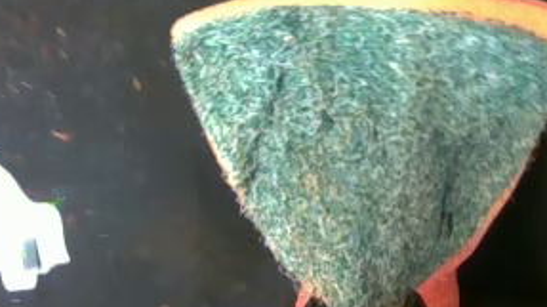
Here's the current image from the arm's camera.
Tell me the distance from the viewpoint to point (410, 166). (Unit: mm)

Roughly 87 mm.

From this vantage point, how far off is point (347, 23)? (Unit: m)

That's 0.089 m.

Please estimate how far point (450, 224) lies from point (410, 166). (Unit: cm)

About 1.0 cm apart.

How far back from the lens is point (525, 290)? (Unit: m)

It's about 0.117 m away.

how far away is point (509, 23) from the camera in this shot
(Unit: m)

The camera is 0.085 m from point (509, 23).

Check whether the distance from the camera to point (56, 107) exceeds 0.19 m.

Nope.

